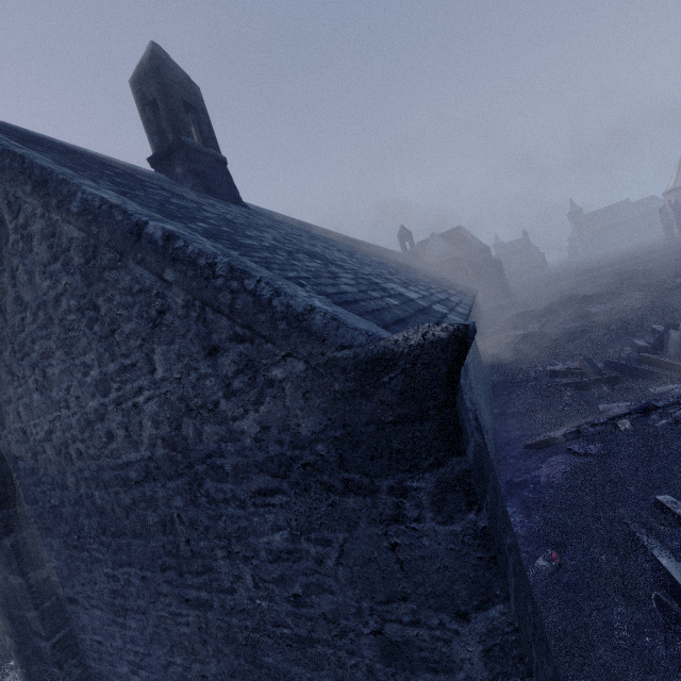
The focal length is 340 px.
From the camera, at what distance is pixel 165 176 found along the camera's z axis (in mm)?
9727

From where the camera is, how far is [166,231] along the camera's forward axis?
2480mm

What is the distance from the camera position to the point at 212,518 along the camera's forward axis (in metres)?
2.71

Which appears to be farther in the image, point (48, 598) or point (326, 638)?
point (48, 598)

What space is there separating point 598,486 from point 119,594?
18.9 ft

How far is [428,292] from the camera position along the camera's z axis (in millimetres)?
8625

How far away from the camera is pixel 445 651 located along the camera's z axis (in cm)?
196

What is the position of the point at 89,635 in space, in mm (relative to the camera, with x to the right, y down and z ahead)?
(-3036, 3577, 4125)

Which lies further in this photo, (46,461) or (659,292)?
(659,292)

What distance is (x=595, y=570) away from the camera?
3.56 meters

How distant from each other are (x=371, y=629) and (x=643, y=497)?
13.0 ft

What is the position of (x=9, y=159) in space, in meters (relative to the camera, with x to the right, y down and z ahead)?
(-3.06, -1.68, 3.14)

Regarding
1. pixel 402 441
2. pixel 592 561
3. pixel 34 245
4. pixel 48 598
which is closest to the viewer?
pixel 402 441

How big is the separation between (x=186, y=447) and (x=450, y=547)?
2005 millimetres

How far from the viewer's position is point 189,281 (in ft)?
7.65

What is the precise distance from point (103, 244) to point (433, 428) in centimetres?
278

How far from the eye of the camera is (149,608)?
3387mm

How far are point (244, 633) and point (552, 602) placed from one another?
2.87m

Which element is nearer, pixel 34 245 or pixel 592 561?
pixel 34 245

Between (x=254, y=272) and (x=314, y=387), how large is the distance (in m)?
0.88

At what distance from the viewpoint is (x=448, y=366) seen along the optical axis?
67.7 inches

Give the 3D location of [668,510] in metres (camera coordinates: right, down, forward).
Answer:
(3.60, 1.86, 3.73)

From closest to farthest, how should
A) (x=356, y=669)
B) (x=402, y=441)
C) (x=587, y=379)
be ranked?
(x=402, y=441) < (x=356, y=669) < (x=587, y=379)
